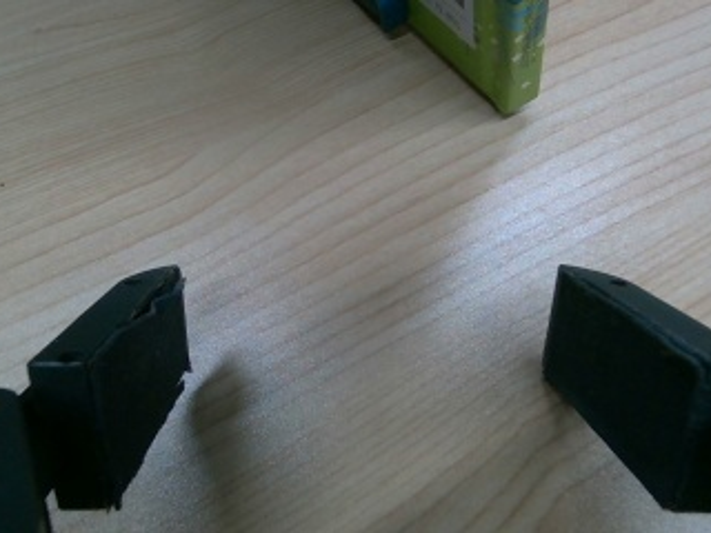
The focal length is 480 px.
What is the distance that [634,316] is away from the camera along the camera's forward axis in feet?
0.225

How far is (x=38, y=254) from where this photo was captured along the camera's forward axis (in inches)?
4.93

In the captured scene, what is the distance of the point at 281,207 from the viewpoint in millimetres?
130

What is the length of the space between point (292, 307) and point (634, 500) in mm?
78

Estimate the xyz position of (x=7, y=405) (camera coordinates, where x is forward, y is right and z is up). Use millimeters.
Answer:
(58, -45, -18)

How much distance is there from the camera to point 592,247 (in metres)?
0.120

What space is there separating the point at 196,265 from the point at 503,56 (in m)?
0.094

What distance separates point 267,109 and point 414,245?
66 millimetres

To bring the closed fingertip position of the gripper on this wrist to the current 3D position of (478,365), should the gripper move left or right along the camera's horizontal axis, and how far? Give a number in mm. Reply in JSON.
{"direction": "right", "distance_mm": 26}

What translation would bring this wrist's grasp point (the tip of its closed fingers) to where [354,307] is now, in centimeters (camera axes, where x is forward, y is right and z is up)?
(0.1, -0.1, -0.2)

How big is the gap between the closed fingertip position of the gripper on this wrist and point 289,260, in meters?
0.021

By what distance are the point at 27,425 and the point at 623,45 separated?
7.18 inches

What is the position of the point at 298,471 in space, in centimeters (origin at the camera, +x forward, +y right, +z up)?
(9.7, -1.2, -4.2)

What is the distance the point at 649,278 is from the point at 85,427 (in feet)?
0.389

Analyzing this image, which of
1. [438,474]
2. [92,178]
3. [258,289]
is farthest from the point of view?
[92,178]

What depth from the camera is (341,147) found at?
0.140m

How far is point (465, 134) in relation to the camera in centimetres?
14.0

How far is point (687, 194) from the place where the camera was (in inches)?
4.98

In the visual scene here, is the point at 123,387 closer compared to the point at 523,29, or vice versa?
the point at 123,387

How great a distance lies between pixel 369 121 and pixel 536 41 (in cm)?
4.8

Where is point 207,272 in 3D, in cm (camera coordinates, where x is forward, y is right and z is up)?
(12.0, -3.8, -0.1)

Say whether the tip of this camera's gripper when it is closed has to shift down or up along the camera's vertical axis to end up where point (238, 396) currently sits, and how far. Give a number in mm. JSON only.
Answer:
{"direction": "down", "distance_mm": 21}

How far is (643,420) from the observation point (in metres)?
0.068

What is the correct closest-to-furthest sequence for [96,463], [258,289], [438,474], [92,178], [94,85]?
[96,463] < [438,474] < [258,289] < [92,178] < [94,85]

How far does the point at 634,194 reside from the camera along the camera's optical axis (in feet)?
0.417

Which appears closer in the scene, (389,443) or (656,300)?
(656,300)

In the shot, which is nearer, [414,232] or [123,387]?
[123,387]
